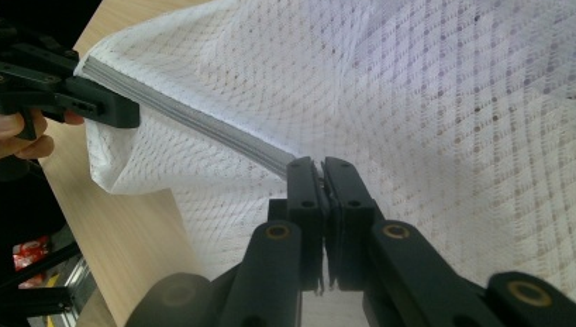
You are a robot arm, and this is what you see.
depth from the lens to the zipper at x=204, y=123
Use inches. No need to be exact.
6

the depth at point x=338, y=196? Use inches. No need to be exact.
3

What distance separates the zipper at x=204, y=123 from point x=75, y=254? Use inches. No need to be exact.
61

